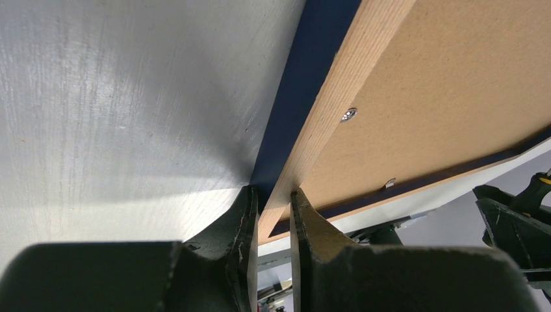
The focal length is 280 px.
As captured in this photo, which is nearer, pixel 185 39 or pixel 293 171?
pixel 185 39

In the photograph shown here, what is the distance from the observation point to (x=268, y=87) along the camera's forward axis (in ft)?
0.330

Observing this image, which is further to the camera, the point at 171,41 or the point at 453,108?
the point at 453,108

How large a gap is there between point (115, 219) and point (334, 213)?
15.3 centimetres

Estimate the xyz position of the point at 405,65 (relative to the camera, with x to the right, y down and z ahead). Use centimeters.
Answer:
(5.2, -3.8, 11.5)

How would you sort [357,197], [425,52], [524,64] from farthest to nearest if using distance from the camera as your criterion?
[357,197]
[524,64]
[425,52]

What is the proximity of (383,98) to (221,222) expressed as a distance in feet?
0.294

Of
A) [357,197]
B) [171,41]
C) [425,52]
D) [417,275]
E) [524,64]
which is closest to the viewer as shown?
[417,275]

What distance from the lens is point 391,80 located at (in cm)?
12.0

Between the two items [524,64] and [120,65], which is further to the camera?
[524,64]

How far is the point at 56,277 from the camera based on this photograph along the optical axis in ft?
0.101

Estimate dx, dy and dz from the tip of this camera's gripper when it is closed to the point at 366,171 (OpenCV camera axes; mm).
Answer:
(61, -10, 46)

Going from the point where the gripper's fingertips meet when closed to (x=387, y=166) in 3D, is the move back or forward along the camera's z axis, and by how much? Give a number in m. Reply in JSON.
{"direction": "forward", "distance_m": 0.055}

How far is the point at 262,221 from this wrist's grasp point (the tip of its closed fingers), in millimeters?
17

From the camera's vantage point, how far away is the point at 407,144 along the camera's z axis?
7.32 inches

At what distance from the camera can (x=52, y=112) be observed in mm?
78

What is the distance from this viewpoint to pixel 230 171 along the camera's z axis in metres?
0.137

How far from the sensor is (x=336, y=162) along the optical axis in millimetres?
163

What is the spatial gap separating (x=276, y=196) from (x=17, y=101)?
0.096m

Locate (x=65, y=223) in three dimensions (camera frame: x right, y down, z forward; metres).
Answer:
(-0.096, 0.029, 0.125)

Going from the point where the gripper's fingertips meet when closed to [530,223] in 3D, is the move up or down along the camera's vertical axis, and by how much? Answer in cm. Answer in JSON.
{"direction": "down", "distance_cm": 4.9}

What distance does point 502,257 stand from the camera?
3.2cm

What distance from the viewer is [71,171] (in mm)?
99

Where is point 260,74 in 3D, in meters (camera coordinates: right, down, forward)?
(-0.006, -0.028, 0.094)

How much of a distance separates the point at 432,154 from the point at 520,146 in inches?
7.45

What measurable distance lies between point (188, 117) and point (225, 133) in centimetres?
1.8
